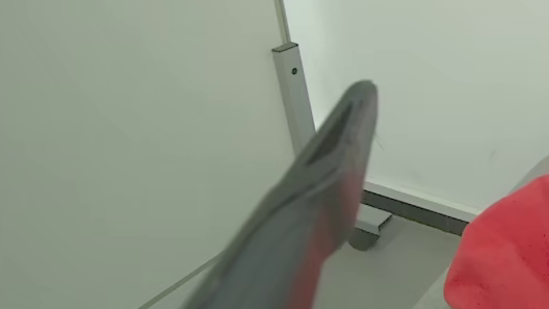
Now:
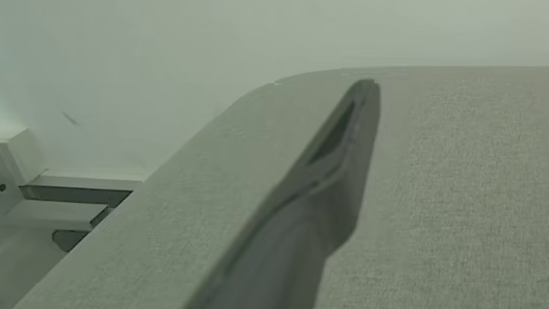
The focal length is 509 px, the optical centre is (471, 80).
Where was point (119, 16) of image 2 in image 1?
[437, 55]
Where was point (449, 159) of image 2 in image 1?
out of view
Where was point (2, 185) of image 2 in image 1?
hidden
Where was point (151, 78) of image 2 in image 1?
[451, 113]
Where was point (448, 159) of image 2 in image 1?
out of view
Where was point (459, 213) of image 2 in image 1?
out of view
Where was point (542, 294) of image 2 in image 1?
out of view
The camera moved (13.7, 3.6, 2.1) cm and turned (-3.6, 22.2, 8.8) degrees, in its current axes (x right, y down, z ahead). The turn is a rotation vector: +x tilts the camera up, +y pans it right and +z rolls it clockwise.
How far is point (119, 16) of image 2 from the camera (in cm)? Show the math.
Match in image 1: (437, 55)
Lens distortion: too large to triangulate
Estimated depth: about 73.7 cm
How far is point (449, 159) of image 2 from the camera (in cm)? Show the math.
Match in image 1: out of view, so can't triangulate
Estimated depth: about 37.4 cm
